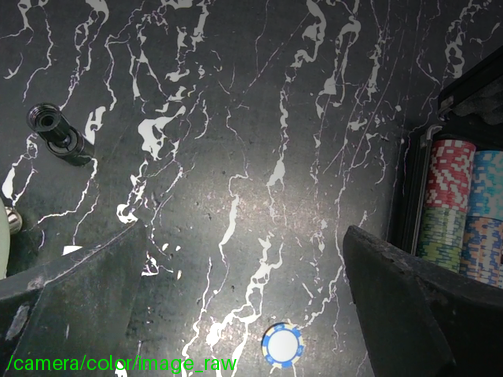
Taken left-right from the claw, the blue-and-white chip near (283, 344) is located 36 mm to the right.
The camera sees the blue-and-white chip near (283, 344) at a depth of 318 mm.
